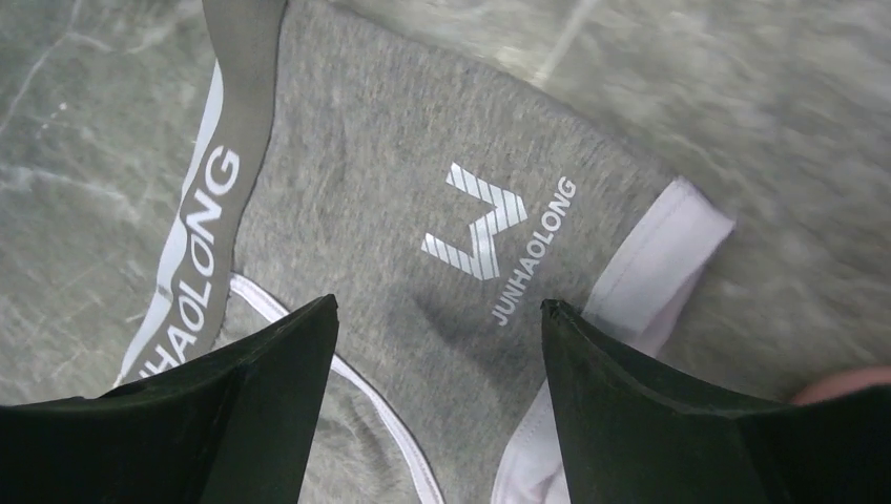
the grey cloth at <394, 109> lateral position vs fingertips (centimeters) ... left: 1.5
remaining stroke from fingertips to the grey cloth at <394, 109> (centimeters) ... 5.6
